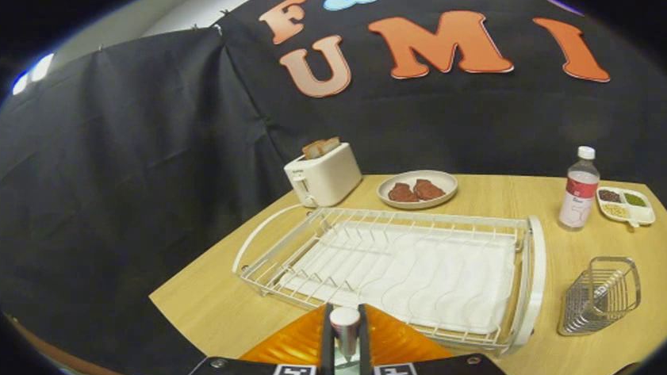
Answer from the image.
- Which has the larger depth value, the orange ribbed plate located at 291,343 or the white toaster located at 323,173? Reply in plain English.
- Comparing how far the orange ribbed plate located at 291,343 and the white toaster located at 323,173 are from the camera, the farther is the white toaster.
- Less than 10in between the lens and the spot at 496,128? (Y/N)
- N
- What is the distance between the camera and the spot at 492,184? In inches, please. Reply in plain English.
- The range from the camera to the spot at 492,184 is 22.4in.
